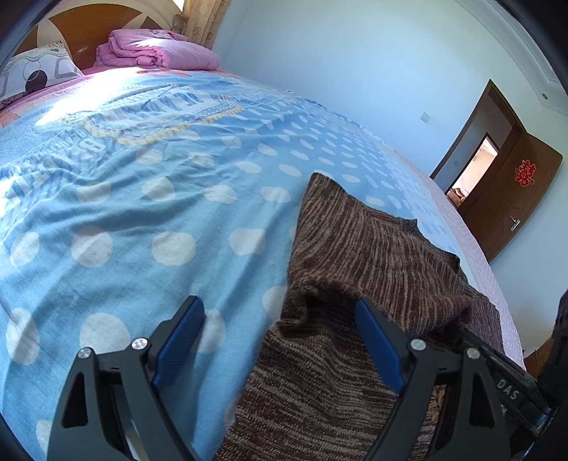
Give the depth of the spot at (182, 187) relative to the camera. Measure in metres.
0.163 m.
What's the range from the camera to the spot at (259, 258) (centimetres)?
14.9 cm.
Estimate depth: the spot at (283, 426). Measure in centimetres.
7.5 cm.
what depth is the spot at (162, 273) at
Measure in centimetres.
11.0 cm.
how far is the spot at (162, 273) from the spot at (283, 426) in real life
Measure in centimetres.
10.3 cm.
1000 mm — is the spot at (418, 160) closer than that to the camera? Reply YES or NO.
NO.
